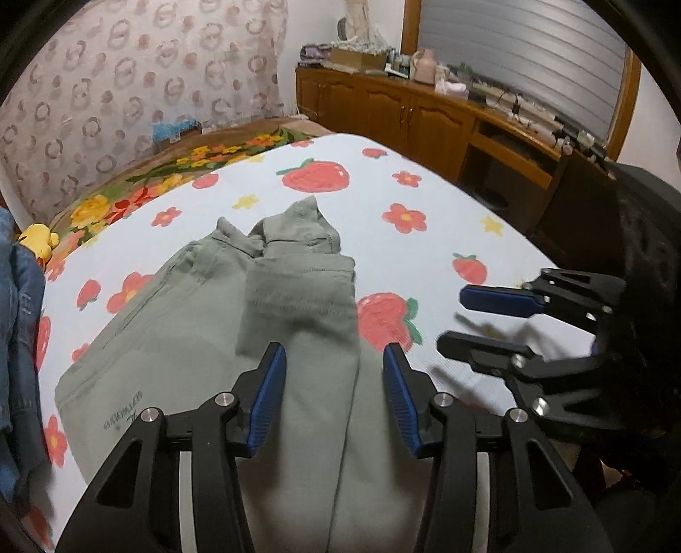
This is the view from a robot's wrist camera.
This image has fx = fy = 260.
I need to know: is point (392, 276) over 10 inches from the camera? Answer: no
Distance between the wooden cabinet at pixel (402, 109) and point (549, 312) please
Use inches. Round it. Leave out the unit. Answer: 55
Give the pixel coordinates of a bed. Answer: (447, 221)
